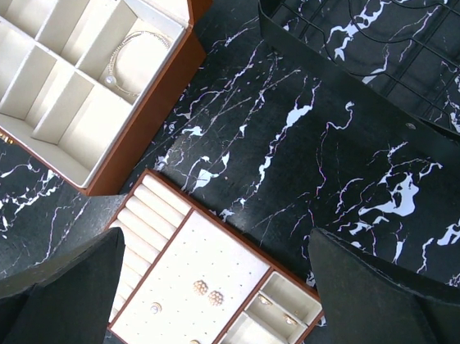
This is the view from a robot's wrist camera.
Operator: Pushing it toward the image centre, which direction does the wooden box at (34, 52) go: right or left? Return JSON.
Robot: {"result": "right"}
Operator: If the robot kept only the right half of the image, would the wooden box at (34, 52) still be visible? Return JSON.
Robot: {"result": "no"}
